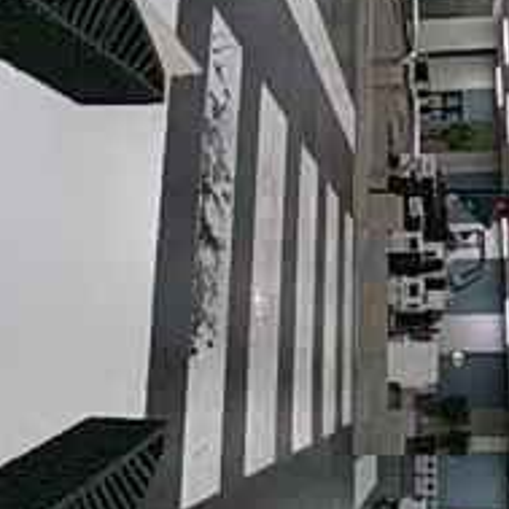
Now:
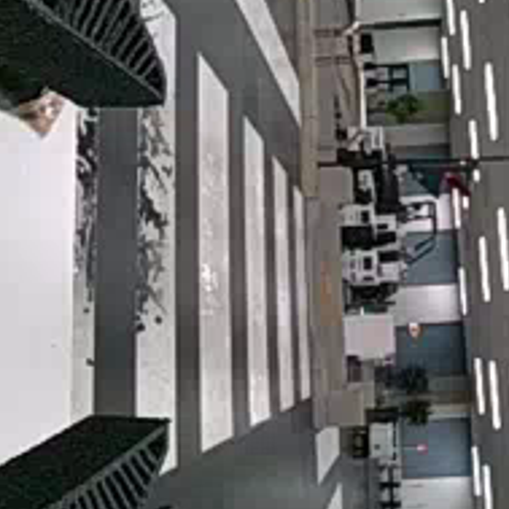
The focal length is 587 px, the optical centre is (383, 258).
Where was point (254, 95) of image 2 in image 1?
[312, 123]
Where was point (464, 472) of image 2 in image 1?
[502, 508]
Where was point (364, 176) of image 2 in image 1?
[414, 203]
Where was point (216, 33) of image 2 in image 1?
[279, 63]
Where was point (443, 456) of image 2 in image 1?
[481, 490]
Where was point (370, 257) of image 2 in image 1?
[416, 284]
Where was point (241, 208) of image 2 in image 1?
[294, 234]
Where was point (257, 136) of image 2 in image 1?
[313, 162]
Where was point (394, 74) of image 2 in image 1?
[447, 101]
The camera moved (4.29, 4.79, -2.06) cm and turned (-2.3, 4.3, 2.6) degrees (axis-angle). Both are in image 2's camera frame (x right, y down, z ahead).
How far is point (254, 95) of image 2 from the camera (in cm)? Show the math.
Match in image 1: (312, 123)
Lens distortion: small
Without the rotation = (312, 123) rotated by (2.3, -4.3, -2.6) degrees = (259, 101)
Shift in y = 101 - 95 = 6 px, too small to triangulate
Estimated depth: about 463.2 cm
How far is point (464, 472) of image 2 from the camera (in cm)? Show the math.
Match in image 1: (502, 508)
Lens distortion: small
Without the rotation = (502, 508) rotated by (2.3, -4.3, -2.6) degrees = (466, 473)
Shift in x = 466 - 464 = 2 px, too small to triangulate
Estimated depth: about 1440.1 cm
